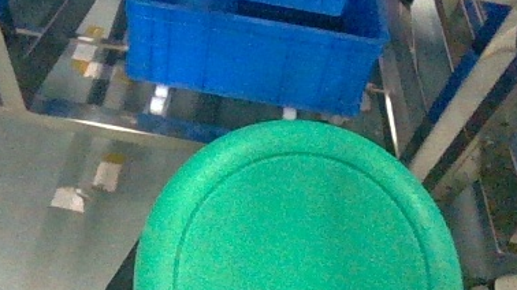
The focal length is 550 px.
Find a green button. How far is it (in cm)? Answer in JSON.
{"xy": [298, 264], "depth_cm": 6.8}
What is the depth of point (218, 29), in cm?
86.4
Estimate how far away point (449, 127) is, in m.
0.767
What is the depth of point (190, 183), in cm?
7.0
